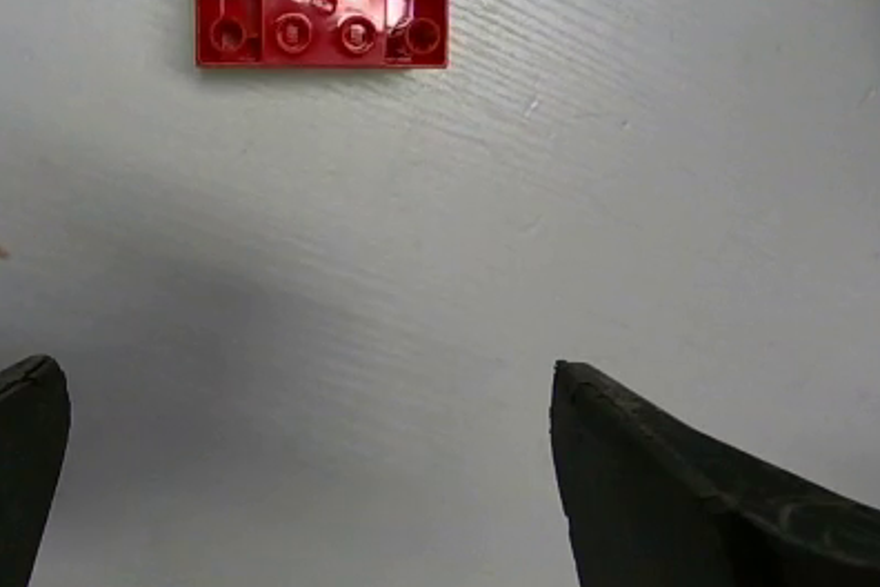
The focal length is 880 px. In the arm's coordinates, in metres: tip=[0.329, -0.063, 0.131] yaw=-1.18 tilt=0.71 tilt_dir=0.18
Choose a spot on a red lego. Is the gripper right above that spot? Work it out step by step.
Red lego: pixel (281, 1)
Spot straight below the gripper: (250, 261)
Gap right in the image ≈ 0.006 m
Gap up in the image ≈ 0.072 m
Image right, in the arm's axes = (cos(yaw), sin(yaw)) = (cos(-1.18), sin(-1.18)) = (0.381, -0.925)
Image up, in the arm's axes = (-sin(yaw), cos(yaw)) = (0.925, 0.381)
Move = gap right × image right + gap up × image up = 0.006 × (0.381, -0.925) + 0.072 × (0.925, 0.381) = (0.069, 0.022) m
Goal = tip + move = (0.329, -0.063) + (0.069, 0.022) = (0.398, -0.041) m
Distance to move = √(0.069² + 0.022²) = 0.072 m
Lined up (within 0.02 m)? 0.072 ≥ 0.02, so no
